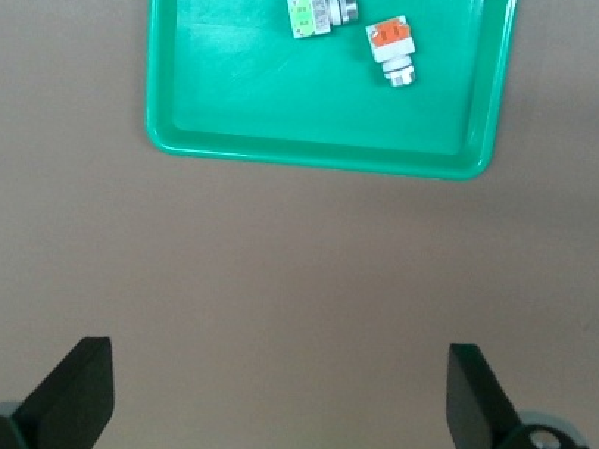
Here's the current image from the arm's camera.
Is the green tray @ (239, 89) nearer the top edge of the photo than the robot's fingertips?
yes
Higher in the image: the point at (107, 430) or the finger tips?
the finger tips
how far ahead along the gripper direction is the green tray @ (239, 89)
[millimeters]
approx. 409 mm
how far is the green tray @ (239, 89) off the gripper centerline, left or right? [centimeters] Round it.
left: 7 cm
